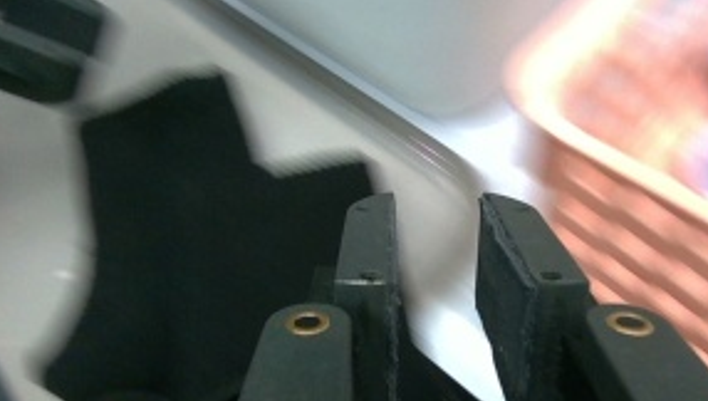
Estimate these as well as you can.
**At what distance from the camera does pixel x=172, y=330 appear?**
~7.4in

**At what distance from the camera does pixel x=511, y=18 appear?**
~7.6in

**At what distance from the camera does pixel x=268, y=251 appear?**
~8.0in

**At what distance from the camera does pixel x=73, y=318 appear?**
~7.8in

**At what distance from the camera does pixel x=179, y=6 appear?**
~12.0in

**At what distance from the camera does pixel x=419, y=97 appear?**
~8.8in

